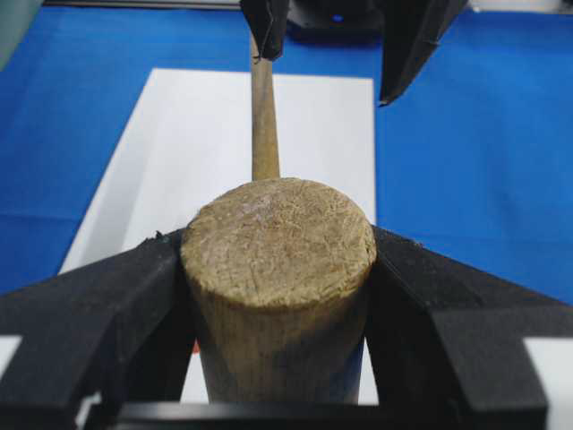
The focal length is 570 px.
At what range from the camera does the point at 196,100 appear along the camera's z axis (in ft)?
1.803

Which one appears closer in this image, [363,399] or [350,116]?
[363,399]

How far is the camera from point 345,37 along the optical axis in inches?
24.32

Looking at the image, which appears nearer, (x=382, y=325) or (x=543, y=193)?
(x=382, y=325)

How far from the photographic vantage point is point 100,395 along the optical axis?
0.089m

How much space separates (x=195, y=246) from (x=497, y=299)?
0.061 metres

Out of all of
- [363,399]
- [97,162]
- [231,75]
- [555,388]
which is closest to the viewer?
[555,388]

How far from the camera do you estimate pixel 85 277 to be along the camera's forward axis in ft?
0.359

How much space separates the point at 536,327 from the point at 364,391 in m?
0.266

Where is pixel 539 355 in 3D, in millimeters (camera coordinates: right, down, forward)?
(40, 22, 86)

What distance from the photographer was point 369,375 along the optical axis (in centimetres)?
34.7

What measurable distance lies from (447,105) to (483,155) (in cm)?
7.5

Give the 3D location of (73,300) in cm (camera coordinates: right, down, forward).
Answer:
(-3.5, 1.5, 9.7)

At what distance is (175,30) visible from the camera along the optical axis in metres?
0.649

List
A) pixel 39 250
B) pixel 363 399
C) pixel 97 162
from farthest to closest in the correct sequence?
pixel 97 162 > pixel 39 250 > pixel 363 399

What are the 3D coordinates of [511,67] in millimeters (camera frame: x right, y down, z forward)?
(243, -149, 589)

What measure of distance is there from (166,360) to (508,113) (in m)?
0.490

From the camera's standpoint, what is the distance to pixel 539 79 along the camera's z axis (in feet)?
1.883

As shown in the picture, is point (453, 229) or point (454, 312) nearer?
point (454, 312)

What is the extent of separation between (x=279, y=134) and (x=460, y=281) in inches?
16.29

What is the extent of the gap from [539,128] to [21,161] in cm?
46.4

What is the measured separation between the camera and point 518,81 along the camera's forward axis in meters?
0.572

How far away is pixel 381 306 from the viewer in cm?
12.5
